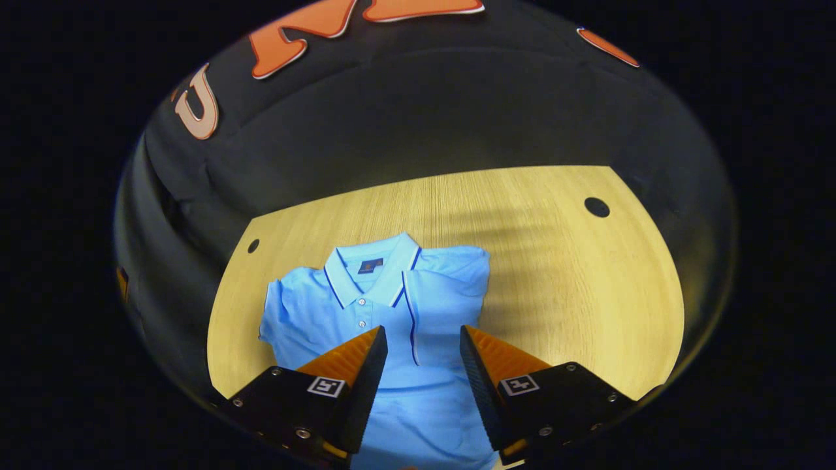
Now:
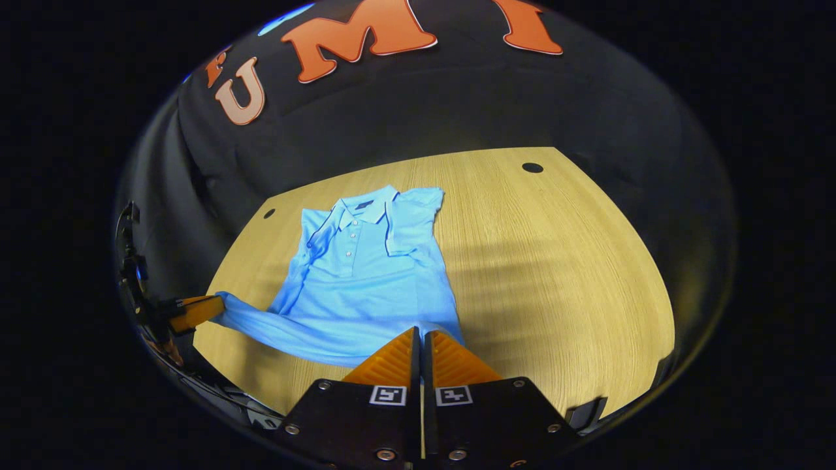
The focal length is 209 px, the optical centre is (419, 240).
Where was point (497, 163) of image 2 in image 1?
[551, 193]
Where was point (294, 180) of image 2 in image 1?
[278, 199]
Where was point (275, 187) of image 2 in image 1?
[257, 206]
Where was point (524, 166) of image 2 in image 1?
[586, 203]
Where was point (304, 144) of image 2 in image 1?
[279, 159]
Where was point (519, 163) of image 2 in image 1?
[579, 197]
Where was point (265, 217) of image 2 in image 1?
[250, 250]
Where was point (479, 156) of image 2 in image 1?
[526, 177]
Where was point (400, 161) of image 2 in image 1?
[414, 178]
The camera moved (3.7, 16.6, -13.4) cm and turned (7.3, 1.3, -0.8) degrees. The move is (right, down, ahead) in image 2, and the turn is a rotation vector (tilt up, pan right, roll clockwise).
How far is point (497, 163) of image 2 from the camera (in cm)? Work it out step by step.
Match in image 1: (551, 193)
Lens distortion: too large to triangulate
Depth by eye ≈ 45.7 cm
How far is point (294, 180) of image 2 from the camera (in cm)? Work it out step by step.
Match in image 1: (278, 199)
Lens distortion: too large to triangulate
Depth by eye ≈ 61.2 cm
